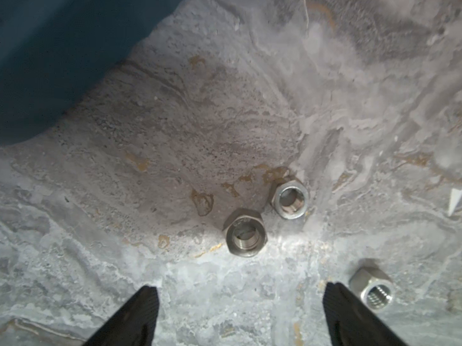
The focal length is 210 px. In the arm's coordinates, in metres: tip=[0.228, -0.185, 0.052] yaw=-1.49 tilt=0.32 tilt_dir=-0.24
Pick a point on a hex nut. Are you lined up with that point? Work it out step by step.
Hex nut: pixel (290, 197)
Going straight down, the gripper lands at: (235, 250)
Offset right in the image ~ 0.033 m
Offset up in the image ~ 0.029 m
Image right, in the arm's axes = (cos(yaw), sin(yaw)) = (cos(-1.49), sin(-1.49)) = (0.081, -0.997)
Image up, in the arm's axes = (-sin(yaw), cos(yaw)) = (0.997, 0.081)
Move = offset right * image right + offset up * image up = 0.033 * (0.081, -0.997) + 0.029 * (0.997, 0.081) = (0.032, -0.031) m
Goal = tip + move = (0.228, -0.185) + (0.032, -0.031) = (0.260, -0.216) m
Distance to move = sqrt(0.032**2 + (-0.031)**2) = 0.045 m
Lined up (within 0.02 m)? 0.045 >= 0.02, so no
